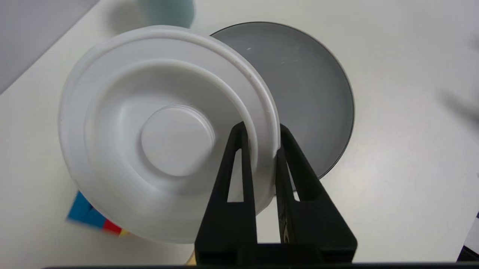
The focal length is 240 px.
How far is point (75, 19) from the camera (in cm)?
35.2
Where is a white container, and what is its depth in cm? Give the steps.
Pixel: (130, 115)
Edge pixels: (71, 176), (267, 88)
Size in pixels = √((267 - 71)² + (176 - 88)²) = 215 px
Physical size ≈ 11.5 cm
Distance from the camera = focal length · physical size / size in pixels = 240 · 11.5 / 215 = 12.8 cm
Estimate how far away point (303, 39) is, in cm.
32.6
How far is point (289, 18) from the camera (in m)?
0.354
